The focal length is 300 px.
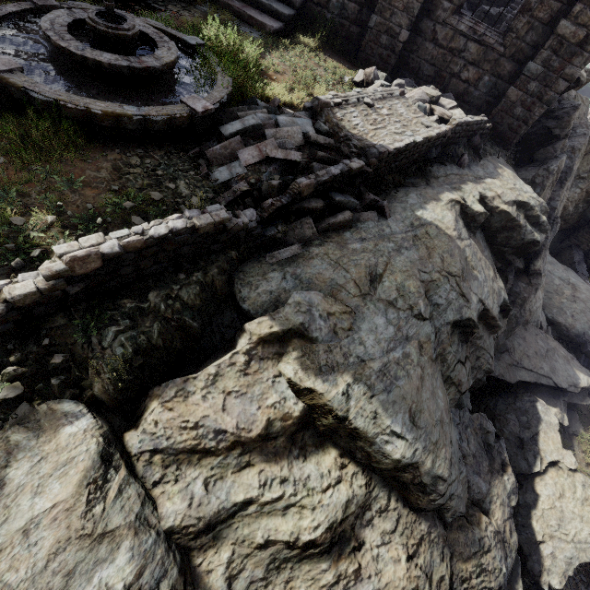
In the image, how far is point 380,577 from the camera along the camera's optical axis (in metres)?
3.83

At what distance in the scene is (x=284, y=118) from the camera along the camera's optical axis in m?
5.76

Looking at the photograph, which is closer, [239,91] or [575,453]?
[239,91]

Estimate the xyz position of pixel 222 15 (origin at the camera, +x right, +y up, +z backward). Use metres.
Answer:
(-2.19, 8.46, -8.92)

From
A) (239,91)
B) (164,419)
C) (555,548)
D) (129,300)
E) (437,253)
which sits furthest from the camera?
(555,548)

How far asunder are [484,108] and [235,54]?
8.54 m

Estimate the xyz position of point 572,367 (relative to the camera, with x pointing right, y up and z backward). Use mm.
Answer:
(11792, -3070, -12516)

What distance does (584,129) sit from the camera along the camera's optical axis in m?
14.1

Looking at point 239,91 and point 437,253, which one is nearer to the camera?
point 437,253

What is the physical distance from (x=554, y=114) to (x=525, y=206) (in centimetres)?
560

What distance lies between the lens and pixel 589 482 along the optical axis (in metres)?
8.33

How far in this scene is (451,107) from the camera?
28.8 feet

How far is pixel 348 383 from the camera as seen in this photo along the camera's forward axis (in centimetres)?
381

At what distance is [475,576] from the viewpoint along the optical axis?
4.78m

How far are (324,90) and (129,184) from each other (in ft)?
20.7

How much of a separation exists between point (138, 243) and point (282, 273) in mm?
2078

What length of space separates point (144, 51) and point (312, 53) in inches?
258

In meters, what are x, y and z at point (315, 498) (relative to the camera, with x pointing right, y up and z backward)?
(0.26, -2.51, -3.64)

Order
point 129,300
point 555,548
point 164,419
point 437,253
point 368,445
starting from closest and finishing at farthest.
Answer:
point 164,419
point 129,300
point 368,445
point 437,253
point 555,548

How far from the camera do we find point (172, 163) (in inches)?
194

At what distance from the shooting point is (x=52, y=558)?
234 centimetres

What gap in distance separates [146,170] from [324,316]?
351 cm

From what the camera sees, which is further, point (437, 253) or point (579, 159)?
point (579, 159)
